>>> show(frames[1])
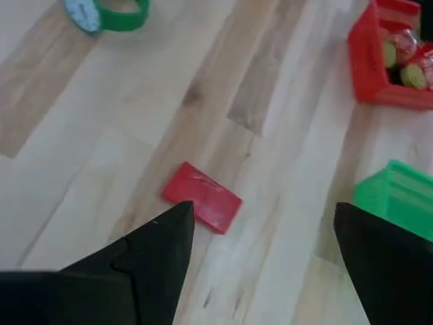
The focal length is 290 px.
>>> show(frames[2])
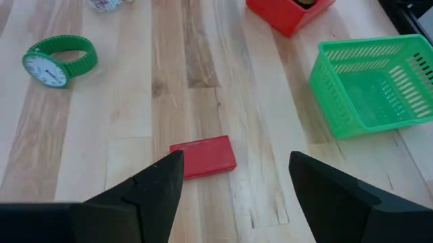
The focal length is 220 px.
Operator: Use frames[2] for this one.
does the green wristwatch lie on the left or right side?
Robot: Left.
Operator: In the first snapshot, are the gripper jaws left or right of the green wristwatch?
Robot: Right.
